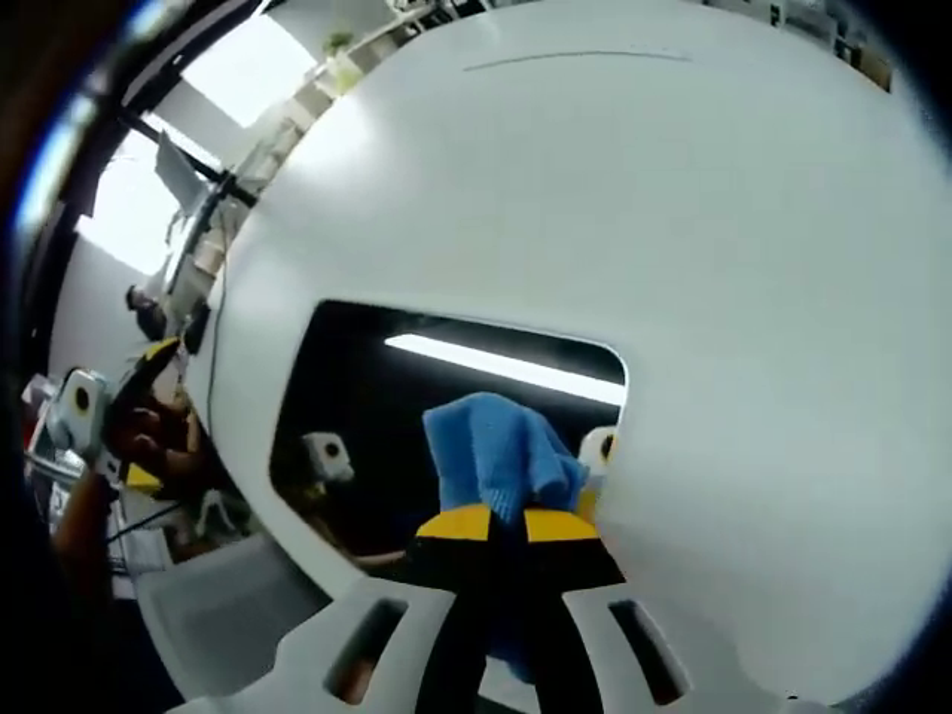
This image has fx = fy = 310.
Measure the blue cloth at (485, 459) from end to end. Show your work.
Physical size ≈ 4.9 cm
Edges: (437, 470), (563, 444)
Size in the image = √((563 − 437)² + (470 − 444)²) = 129 px
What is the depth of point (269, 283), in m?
0.287
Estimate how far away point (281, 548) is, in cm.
19.3
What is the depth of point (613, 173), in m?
0.158
